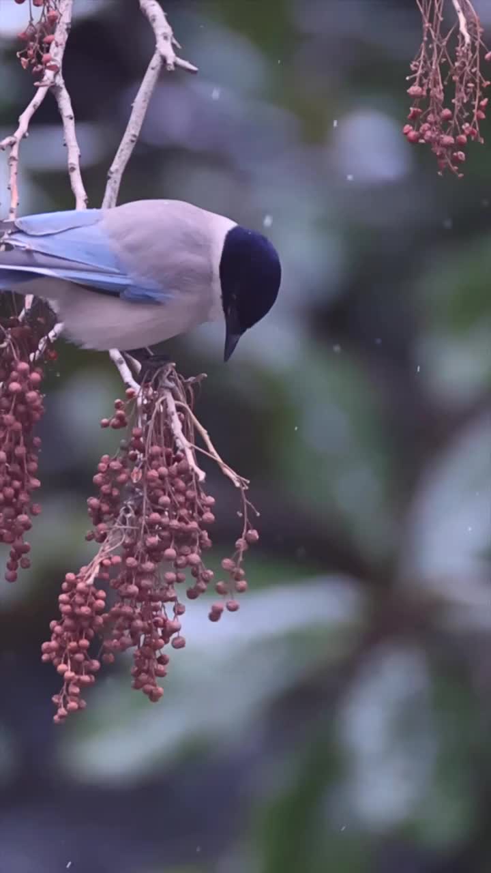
### How long is the hanging berry bunch at (x=144, y=548)?
[a] 47 cm
[b] 91 cm
[c] 24 cm
[d] 13 cm
d

